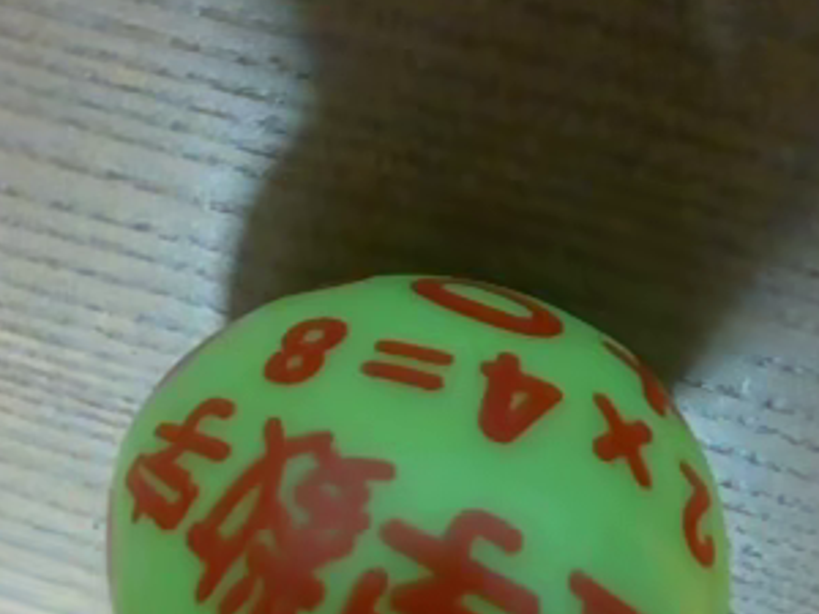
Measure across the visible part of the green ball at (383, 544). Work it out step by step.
True span ~ 5.4 cm
Edge pixels: (110, 544), (724, 544)
Span in pixels = 724 - 110 = 614 px
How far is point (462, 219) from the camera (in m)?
0.098
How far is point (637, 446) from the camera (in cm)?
7.6
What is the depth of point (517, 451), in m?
0.070
